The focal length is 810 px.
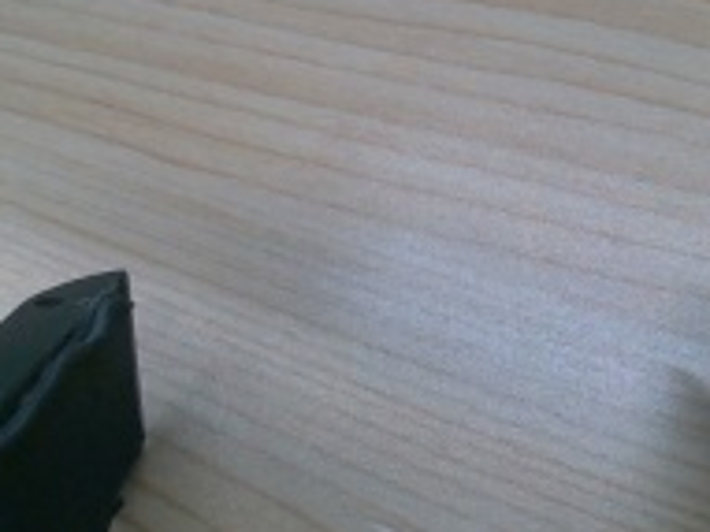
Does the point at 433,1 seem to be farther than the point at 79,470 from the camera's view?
Yes

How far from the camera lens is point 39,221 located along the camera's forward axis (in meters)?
0.121

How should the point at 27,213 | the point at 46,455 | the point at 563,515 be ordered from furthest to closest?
1. the point at 27,213
2. the point at 563,515
3. the point at 46,455

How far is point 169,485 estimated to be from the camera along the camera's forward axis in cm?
10.2

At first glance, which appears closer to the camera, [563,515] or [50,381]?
[50,381]

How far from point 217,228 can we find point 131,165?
1.8cm

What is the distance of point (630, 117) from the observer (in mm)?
129

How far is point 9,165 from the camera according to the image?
126 mm

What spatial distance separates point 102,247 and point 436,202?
0.163ft

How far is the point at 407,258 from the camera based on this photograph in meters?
0.117

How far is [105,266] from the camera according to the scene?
0.117m

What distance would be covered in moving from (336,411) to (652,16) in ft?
0.292

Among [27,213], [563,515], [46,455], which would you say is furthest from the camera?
[27,213]

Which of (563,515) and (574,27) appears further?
(574,27)

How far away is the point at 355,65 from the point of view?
13.5 centimetres

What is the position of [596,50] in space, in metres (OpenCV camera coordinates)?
(0.041, -0.037, 0.135)

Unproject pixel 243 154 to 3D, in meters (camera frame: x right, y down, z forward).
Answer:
(-0.017, -0.017, 0.126)

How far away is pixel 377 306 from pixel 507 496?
31mm

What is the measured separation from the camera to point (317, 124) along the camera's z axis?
12.9 cm

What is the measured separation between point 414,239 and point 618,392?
35mm

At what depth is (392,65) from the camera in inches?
5.29

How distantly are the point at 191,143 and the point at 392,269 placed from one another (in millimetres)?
38

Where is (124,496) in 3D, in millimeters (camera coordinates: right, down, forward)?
(-29, 29, 101)
